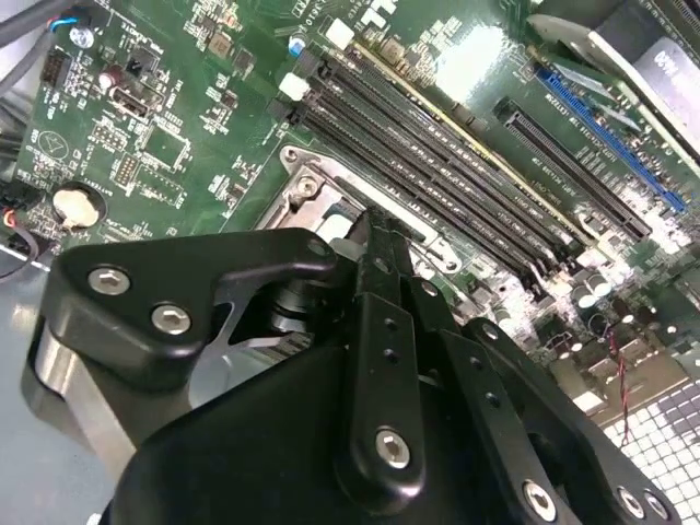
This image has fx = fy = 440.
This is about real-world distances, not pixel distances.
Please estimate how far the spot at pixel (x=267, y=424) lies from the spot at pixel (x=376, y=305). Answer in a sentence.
It's about 39 mm.
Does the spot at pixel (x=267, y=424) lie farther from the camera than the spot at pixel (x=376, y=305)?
nope
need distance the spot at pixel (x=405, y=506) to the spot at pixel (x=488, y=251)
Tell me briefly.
Straight line: 162 mm.
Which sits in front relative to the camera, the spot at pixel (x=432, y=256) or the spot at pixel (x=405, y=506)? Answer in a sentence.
The closer one is the spot at pixel (x=405, y=506).
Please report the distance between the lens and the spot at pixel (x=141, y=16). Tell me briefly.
Roughly 156 mm.
